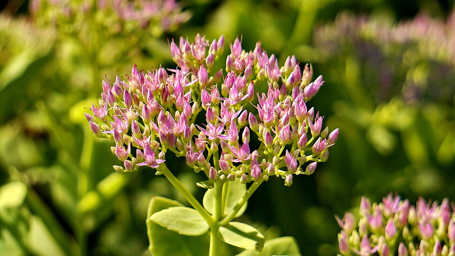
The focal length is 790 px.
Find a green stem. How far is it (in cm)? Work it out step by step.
Pixel: (185, 193)
Edges: (160, 164), (212, 223)
Size in the image = sqrt((212 - 160)**2 + (223 - 164)**2) = 79 px
Real size ~ 3.2 cm
Depth = focal length * real size / size in the image = 790 * 3.2 / 79 = 32.0 cm
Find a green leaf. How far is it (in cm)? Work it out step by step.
Pixel: (181, 221)
Edges: (152, 214), (208, 226)
Size in the image = sqrt((208 - 152)**2 + (226 - 214)**2) = 57 px
Real size ~ 2.4 cm
Depth = focal length * real size / size in the image = 790 * 2.4 / 57 = 33.3 cm
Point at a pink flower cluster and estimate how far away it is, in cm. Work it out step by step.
Pixel: (217, 113)
Edges: (91, 108), (337, 128)
Size in the image = sqrt((337 - 91)**2 + (128 - 108)**2) = 247 px
Real size ~ 10.1 cm
Depth = focal length * real size / size in the image = 790 * 10.1 / 247 = 32.3 cm
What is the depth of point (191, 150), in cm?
31.3
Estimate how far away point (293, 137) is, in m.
0.32
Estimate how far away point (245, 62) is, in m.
0.34
